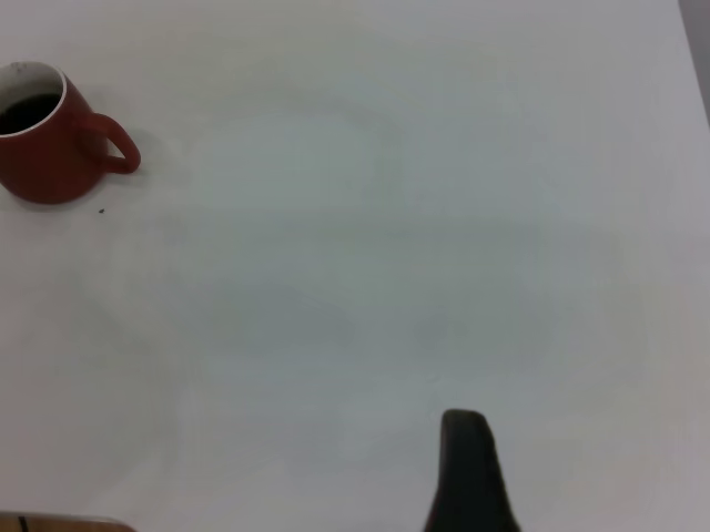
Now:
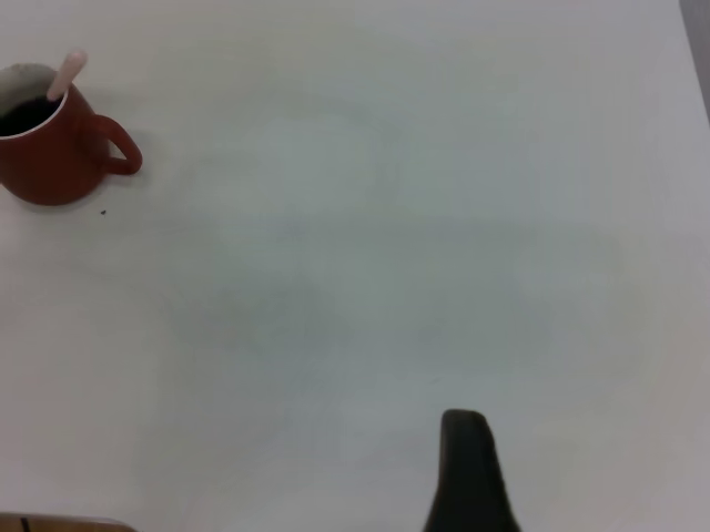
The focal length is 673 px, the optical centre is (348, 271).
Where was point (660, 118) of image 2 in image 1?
[660, 116]
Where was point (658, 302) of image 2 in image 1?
[658, 301]
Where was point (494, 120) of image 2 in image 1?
[493, 118]
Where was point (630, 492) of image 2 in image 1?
[630, 492]
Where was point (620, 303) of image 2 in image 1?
[620, 302]
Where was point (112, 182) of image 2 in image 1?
[111, 180]
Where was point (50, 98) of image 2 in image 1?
[48, 96]
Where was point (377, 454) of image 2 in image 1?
[376, 454]
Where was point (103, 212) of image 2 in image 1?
[101, 211]
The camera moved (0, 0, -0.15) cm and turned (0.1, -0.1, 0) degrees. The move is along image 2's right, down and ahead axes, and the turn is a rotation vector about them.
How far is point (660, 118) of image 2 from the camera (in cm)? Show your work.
Match in image 1: (660, 116)
Lens distortion: small
Without the rotation = (660, 116) rotated by (-0.1, 0.1, 0) degrees = (661, 117)
Disparity in x = 661 - 660 = 1 px, too small to triangulate
Estimated depth: about 62.6 cm
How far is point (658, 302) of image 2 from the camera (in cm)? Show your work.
Match in image 1: (658, 301)
Lens distortion: small
Without the rotation = (658, 301) rotated by (-0.1, 0.1, 0) degrees = (659, 302)
Disparity in x = 659 - 658 = 1 px, too small to triangulate
Estimated depth: about 53.8 cm
